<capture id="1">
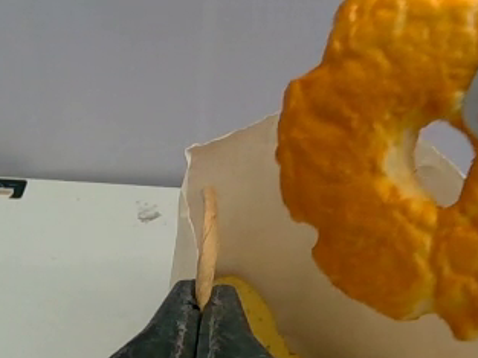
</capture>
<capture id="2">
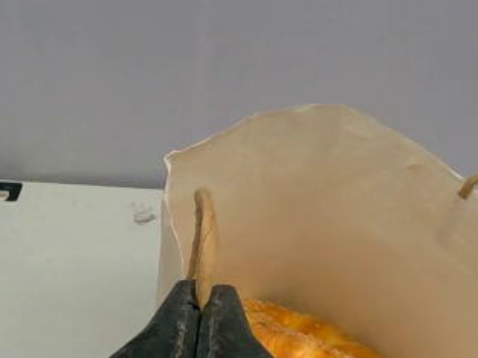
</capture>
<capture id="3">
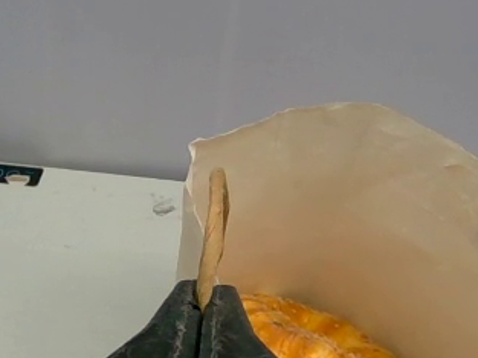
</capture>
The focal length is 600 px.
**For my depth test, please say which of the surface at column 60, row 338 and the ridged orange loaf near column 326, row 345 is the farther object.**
The surface at column 60, row 338

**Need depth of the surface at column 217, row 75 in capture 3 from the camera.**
26.0 inches

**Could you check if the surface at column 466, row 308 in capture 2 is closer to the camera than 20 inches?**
Yes

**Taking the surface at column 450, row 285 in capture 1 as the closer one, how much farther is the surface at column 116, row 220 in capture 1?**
19.1 inches

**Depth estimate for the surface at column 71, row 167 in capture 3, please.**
29.4 inches

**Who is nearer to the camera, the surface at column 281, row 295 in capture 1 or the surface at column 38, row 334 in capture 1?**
The surface at column 281, row 295 in capture 1

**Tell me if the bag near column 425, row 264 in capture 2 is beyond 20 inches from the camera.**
No

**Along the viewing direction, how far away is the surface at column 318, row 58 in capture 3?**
25.4 inches

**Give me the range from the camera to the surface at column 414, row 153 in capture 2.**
13.6 inches

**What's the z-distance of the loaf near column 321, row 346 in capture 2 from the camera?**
14.4 inches

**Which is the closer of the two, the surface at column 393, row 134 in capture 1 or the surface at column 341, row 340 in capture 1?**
The surface at column 393, row 134 in capture 1

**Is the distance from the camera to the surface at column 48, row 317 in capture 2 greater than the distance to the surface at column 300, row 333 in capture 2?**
Yes

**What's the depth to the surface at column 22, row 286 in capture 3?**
23.5 inches

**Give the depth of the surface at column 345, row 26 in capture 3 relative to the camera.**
24.4 inches

